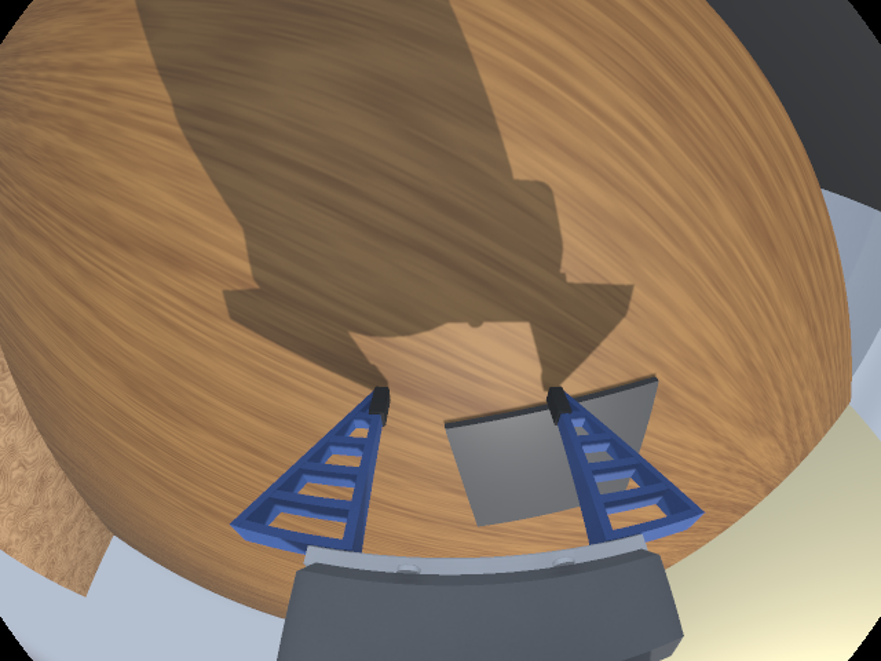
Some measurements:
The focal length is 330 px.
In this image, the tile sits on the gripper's right.
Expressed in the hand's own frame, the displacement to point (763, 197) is 12 cm to the right, 9 cm up and 1 cm forward.
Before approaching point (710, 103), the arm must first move 8 cm to the right and 12 cm up.
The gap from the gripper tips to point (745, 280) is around 13 cm.
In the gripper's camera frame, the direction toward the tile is down.
